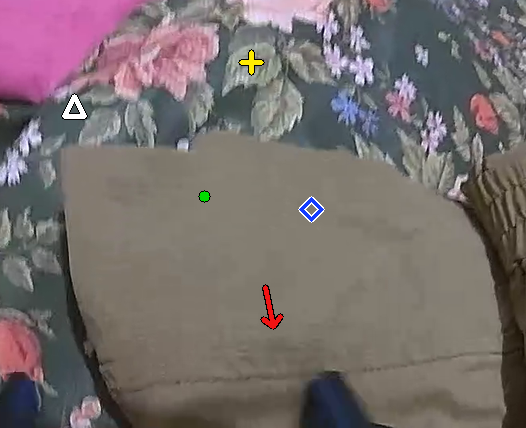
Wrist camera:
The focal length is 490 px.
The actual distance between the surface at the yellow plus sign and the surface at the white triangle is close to 7.4 cm.
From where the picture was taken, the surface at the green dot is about 13.9 cm away.
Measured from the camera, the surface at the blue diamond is 15.1 cm away.
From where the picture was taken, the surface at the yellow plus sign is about 19.6 cm away.
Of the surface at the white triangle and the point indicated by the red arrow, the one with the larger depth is the surface at the white triangle.
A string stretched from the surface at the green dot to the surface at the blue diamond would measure 3.5 cm.
